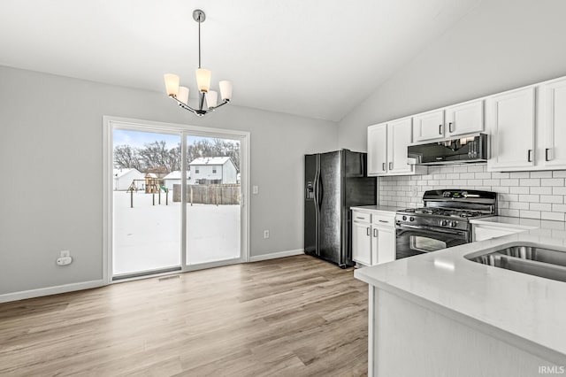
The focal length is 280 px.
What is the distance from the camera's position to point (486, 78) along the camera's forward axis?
3150mm

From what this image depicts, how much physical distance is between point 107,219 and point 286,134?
286cm

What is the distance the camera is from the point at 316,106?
4.62 metres

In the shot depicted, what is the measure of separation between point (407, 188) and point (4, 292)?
16.3 ft

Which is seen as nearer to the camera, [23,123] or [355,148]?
[23,123]

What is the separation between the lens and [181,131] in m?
3.82

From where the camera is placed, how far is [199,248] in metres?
3.98

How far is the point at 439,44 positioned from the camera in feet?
11.8

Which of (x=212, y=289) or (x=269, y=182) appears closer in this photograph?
(x=212, y=289)

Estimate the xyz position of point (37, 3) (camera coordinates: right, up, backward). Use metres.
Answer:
(-2.12, 1.59, -2.39)

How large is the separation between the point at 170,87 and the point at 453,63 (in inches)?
132

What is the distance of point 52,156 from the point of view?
3061mm

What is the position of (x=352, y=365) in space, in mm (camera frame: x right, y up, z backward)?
(478, -1214, -1900)

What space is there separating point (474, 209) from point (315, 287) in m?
2.04

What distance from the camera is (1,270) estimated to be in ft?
9.43

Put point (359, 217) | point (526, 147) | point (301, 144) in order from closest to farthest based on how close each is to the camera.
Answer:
point (526, 147) < point (359, 217) < point (301, 144)

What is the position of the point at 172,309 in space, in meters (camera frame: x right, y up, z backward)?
(-1.10, -1.19, -2.73)

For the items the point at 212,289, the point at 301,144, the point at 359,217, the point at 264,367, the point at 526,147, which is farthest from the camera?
the point at 301,144

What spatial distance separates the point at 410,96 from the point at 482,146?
1.44 meters

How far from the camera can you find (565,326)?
624 millimetres

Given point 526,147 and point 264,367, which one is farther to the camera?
point 526,147

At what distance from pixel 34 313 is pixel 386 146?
14.5ft

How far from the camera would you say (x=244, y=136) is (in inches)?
168
